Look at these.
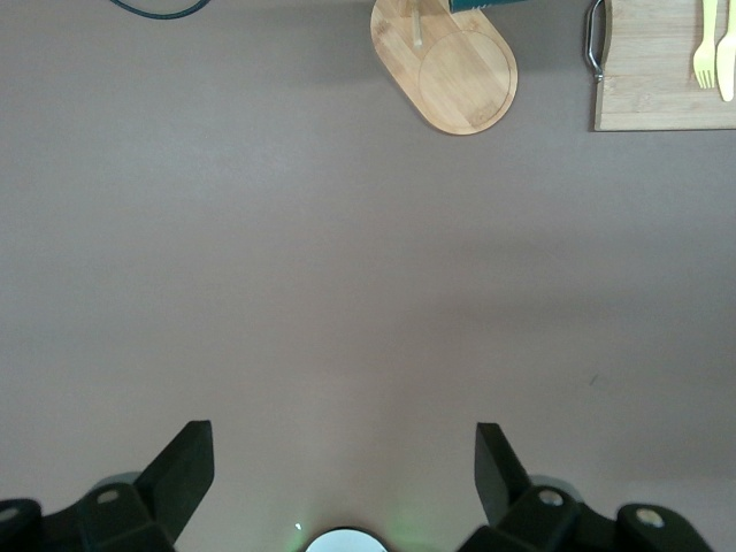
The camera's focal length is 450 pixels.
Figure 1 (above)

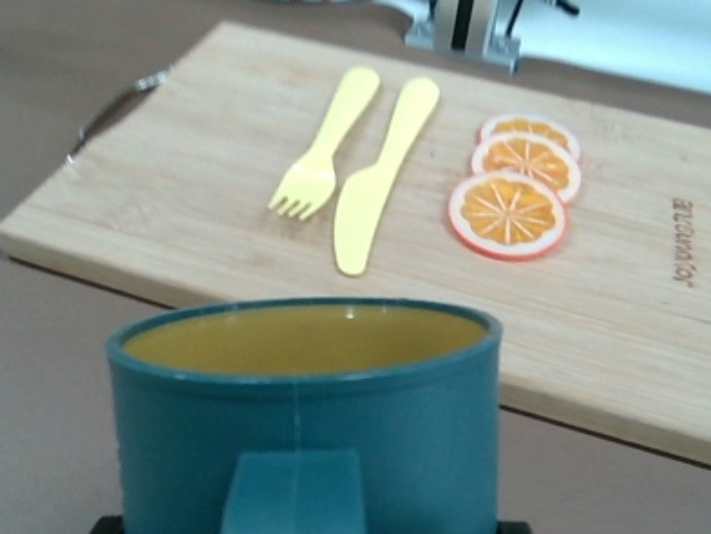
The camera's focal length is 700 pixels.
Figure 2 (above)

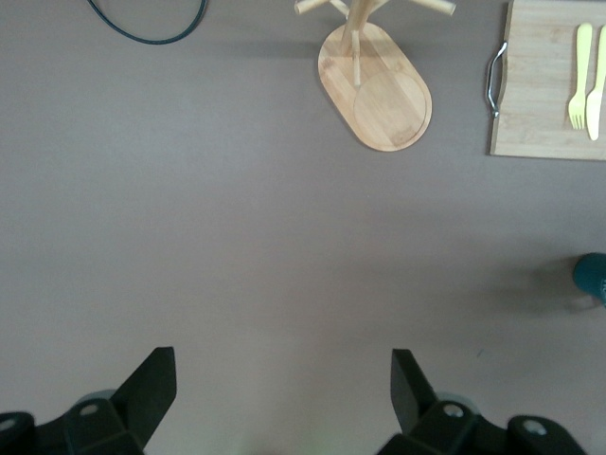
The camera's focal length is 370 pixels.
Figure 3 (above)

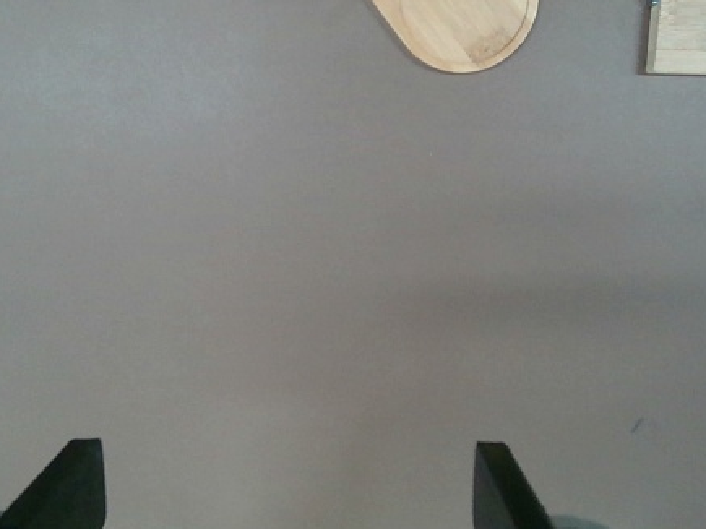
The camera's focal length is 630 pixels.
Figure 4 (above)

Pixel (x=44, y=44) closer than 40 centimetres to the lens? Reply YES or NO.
NO.
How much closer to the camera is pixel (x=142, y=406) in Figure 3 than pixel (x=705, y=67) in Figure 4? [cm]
46.5 centimetres.
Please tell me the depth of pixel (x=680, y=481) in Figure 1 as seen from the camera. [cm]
69.6 centimetres.
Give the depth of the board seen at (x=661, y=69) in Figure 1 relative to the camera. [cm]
56.4 centimetres.
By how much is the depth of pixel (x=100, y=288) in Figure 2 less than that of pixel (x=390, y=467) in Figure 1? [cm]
38.1 centimetres.
